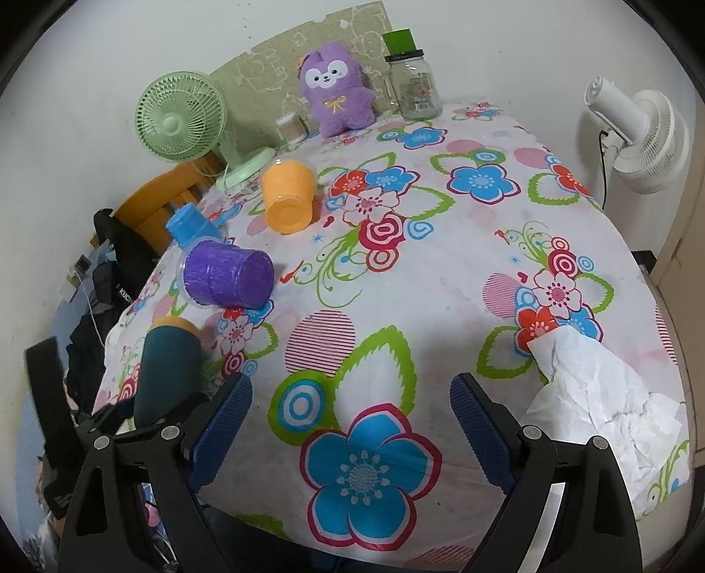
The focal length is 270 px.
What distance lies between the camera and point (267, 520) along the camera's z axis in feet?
0.43

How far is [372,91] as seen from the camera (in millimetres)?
442

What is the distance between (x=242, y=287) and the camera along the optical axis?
219 millimetres

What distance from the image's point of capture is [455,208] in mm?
240

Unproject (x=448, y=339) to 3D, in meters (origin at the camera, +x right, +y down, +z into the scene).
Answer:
(0.064, 0.025, 0.169)

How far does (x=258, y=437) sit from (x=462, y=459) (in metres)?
0.14

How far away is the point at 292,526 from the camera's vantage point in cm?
12.5

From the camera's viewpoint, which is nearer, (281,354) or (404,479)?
(404,479)

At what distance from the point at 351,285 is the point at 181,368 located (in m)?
0.16

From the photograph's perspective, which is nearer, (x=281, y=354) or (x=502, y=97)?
(x=281, y=354)

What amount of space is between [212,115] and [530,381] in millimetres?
621

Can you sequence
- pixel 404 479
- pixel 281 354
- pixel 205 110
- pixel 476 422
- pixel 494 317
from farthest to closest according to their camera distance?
1. pixel 205 110
2. pixel 281 354
3. pixel 494 317
4. pixel 404 479
5. pixel 476 422

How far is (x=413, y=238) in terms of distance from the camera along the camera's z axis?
23.4cm

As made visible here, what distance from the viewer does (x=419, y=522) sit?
0.353 ft

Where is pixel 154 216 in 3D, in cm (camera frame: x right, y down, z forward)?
(-73.1, -31.9, 78.4)

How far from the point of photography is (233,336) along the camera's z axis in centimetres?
24.3

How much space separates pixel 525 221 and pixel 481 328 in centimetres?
12.0
